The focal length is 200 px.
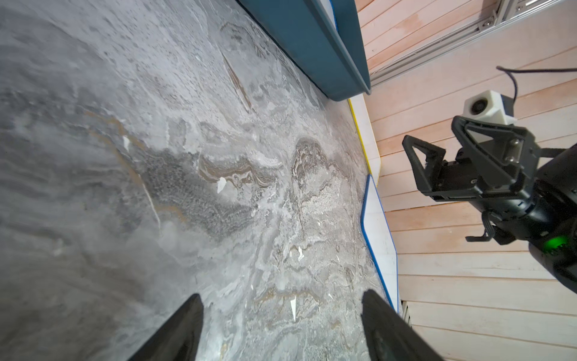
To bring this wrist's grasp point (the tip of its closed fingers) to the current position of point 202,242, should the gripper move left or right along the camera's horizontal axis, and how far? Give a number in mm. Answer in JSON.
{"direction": "left", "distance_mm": 53}

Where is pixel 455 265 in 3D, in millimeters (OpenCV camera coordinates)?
(519, 227, 607)

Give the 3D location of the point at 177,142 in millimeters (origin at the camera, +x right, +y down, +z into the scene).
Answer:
(-68, -25, 131)

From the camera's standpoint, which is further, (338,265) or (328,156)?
(328,156)

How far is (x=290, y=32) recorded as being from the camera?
23.5cm

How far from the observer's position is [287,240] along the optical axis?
0.204 metres

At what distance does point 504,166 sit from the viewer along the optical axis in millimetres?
206

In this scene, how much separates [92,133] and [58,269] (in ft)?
0.188

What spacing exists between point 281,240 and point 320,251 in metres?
0.082

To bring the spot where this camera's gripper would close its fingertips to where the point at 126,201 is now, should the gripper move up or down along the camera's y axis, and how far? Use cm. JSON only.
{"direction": "up", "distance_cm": 4.3}

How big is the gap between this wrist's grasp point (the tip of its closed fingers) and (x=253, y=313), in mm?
76

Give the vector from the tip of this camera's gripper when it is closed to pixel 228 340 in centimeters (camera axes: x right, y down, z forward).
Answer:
(-3.7, 4.6, 3.8)

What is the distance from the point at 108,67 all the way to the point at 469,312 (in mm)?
892

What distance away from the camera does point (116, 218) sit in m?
0.099

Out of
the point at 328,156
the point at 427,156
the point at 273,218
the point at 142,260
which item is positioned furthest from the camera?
the point at 328,156

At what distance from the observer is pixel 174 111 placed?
133 millimetres

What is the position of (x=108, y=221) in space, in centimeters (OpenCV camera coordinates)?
(-8.3, 1.7, 9.6)

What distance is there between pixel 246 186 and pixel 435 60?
2.594ft

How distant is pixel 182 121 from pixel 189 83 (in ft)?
0.098

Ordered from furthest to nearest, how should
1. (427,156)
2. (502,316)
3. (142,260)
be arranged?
(502,316) > (427,156) > (142,260)

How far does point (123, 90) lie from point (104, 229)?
71 millimetres

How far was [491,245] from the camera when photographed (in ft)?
1.852

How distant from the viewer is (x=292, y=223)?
217mm

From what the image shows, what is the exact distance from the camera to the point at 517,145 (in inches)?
8.15

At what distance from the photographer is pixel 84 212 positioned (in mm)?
90

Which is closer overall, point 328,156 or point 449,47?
point 328,156

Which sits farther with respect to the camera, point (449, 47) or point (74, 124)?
point (449, 47)
